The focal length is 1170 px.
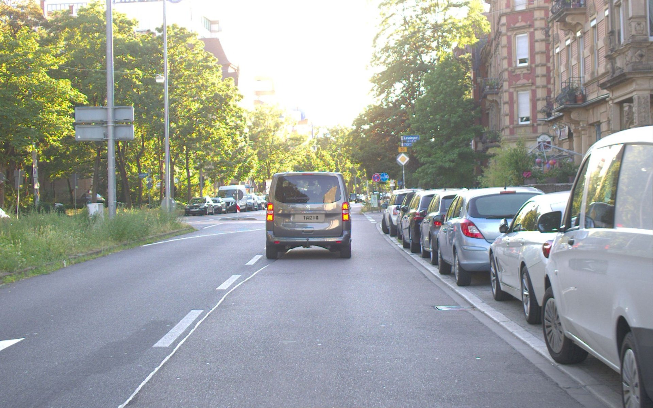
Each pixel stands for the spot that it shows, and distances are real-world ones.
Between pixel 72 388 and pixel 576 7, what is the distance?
1562 inches

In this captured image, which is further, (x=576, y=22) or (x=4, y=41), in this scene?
(x=4, y=41)

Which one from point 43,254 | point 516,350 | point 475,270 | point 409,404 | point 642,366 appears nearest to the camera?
point 642,366

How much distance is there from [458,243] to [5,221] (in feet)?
44.1

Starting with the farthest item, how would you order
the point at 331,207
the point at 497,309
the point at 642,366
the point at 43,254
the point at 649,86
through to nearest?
the point at 649,86 > the point at 331,207 > the point at 43,254 > the point at 497,309 > the point at 642,366

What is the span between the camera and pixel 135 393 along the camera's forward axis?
8.62m

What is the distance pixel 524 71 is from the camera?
72.5 metres

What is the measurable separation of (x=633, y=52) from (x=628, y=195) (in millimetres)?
27864

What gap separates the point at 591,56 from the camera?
155 ft

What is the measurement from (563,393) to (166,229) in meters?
28.2

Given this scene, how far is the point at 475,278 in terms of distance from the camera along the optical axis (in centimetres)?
1765

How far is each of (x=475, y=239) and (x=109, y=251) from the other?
11.4m

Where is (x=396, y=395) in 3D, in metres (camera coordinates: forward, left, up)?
(8.62, -0.53, -1.44)

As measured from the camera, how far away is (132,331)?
484 inches

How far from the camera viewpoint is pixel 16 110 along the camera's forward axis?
6234cm

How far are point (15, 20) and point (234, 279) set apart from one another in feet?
200

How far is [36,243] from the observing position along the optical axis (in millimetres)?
22456

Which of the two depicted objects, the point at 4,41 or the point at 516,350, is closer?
the point at 516,350

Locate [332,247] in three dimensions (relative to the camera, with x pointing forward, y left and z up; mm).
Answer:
(24992, -165, -1011)

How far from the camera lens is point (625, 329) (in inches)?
278

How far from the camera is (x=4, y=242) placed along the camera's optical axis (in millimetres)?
23075

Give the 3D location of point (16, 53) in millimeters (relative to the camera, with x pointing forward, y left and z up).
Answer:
(63368, 16753, 7896)

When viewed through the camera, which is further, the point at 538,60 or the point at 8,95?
the point at 538,60
